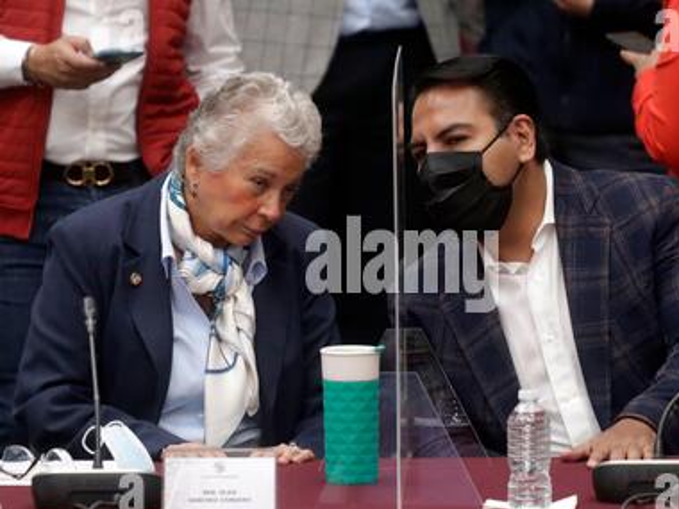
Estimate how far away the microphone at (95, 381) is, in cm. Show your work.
Edges: (89, 296), (97, 468)
True size parallel to the image plane ≈ 29.2 cm
Apparent size = √((97 - 89)² + (468 - 296)²) = 172 px
Focal length ≈ 4150 px
Depth = focal length · true size / apparent size = 4150 · 29.2 / 172 = 704.5 cm
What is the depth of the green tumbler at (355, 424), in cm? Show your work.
Edges: (350, 345), (350, 484)
True size parallel to the image plane ≈ 24.3 cm
Apparent size = 484 - 345 = 139 px
Depth = focal length · true size / apparent size = 4150 · 24.3 / 139 = 725.5 cm
